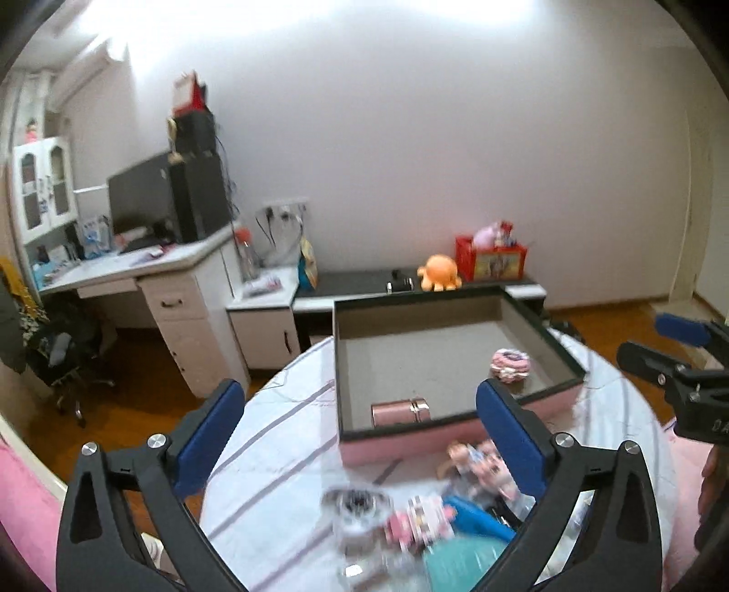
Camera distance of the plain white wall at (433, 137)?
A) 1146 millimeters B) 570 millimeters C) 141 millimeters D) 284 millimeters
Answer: A
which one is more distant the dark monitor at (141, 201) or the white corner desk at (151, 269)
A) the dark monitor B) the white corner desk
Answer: A
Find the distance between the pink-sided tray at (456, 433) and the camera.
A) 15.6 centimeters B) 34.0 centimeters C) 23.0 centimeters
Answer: C
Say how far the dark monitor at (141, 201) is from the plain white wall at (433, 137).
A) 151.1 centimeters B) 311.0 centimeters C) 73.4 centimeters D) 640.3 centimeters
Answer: A
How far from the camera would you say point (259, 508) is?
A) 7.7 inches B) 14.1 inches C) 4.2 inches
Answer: A
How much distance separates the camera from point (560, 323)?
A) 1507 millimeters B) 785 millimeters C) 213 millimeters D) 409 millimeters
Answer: A
